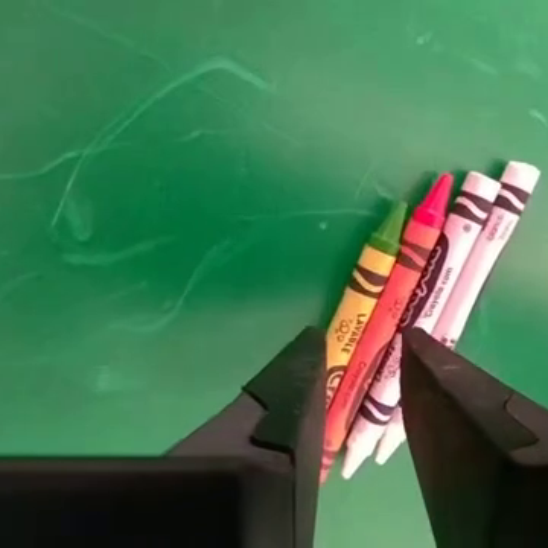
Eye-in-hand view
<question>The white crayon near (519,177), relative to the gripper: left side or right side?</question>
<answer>right</answer>
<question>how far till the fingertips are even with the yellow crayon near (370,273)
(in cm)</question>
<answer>about 2.3 centimeters</answer>
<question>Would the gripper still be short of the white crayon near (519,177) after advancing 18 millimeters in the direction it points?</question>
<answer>yep</answer>
